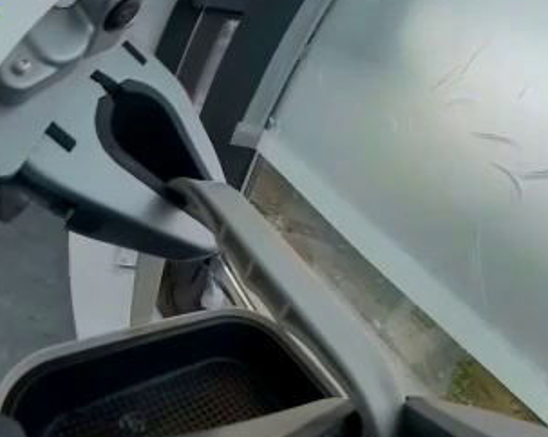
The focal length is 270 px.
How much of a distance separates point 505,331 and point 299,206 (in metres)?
0.524

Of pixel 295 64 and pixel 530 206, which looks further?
pixel 295 64

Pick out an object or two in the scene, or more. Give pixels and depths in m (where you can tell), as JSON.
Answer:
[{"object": "handle", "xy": [293, 311], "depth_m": 0.099}, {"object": "container", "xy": [160, 390]}]

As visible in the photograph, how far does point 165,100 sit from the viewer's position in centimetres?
14.8

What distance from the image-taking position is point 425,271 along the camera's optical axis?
0.301m

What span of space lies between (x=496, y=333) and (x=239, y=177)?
1.945 ft

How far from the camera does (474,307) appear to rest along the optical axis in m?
0.243

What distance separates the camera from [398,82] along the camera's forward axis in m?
0.355

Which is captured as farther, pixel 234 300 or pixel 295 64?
pixel 234 300

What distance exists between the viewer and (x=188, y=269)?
1.809 ft

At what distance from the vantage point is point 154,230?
0.124 metres

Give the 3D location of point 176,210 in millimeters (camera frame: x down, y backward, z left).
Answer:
(-4, -134, 45)

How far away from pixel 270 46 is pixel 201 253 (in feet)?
1.650

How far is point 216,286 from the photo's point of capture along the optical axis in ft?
1.935

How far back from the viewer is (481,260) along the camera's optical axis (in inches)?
9.49

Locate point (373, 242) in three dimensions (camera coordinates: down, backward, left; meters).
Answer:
(0.033, -0.373, -0.139)

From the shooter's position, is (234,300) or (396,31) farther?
(234,300)

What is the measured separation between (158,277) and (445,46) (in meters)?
0.451
